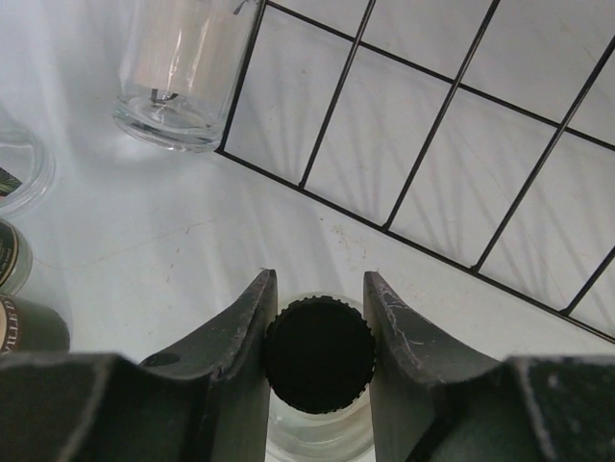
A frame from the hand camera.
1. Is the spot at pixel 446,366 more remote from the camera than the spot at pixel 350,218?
no
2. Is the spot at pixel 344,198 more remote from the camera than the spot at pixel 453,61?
no
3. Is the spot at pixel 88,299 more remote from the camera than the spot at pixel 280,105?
no
